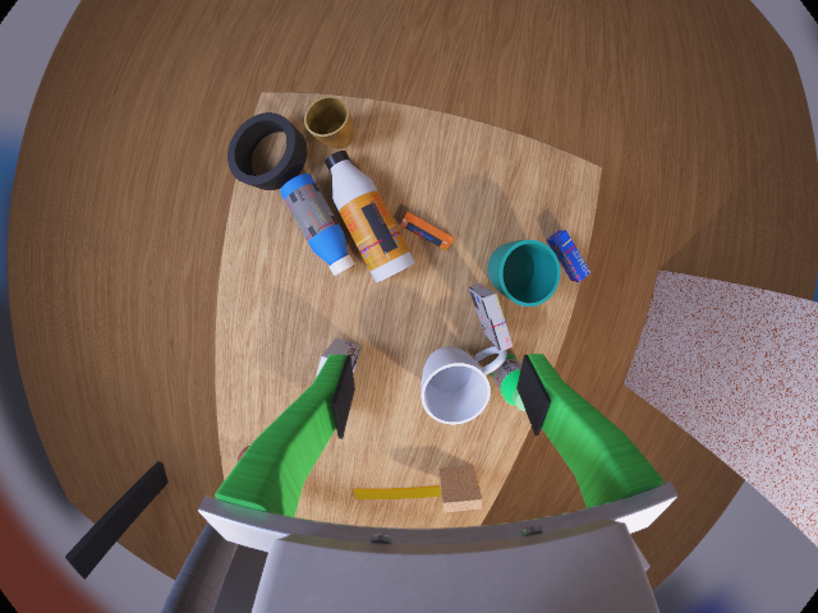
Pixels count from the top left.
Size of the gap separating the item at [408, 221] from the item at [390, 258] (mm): 9
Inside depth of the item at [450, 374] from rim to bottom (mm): 72
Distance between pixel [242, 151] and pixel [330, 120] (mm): 127
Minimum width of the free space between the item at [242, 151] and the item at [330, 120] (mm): 22
